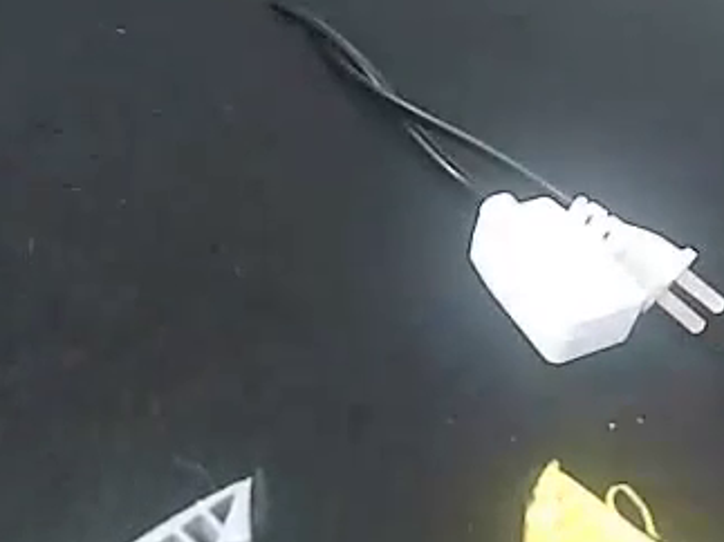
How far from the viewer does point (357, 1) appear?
0.39m

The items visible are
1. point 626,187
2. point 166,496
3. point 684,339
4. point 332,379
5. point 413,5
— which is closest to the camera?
point 166,496

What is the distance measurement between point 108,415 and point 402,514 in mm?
77

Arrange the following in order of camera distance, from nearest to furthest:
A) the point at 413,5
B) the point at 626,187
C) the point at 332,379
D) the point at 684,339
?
the point at 332,379 < the point at 684,339 < the point at 626,187 < the point at 413,5

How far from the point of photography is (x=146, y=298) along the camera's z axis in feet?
0.92

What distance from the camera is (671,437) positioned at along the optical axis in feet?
0.91

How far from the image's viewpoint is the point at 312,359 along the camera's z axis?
0.904 feet

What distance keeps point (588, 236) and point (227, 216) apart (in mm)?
106

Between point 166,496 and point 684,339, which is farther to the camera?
point 684,339

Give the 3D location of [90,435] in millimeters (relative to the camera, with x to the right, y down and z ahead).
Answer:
(-67, 40, 249)

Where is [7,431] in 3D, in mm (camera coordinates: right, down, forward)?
(-86, 39, 246)

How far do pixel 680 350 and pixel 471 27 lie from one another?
156mm

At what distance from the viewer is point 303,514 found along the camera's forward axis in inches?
9.61

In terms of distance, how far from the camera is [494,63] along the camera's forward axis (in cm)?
37.8

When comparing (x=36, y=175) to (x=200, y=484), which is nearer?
(x=200, y=484)

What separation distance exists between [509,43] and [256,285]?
0.16 metres

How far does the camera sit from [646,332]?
0.30m

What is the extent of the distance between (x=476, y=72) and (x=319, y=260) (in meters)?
0.11

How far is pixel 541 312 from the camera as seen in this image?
283 millimetres

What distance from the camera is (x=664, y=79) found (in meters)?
0.39

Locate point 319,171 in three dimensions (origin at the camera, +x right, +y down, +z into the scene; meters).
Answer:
(-0.014, -0.032, 0.325)

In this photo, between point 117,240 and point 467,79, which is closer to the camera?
point 117,240

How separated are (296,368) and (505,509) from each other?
6.6 cm
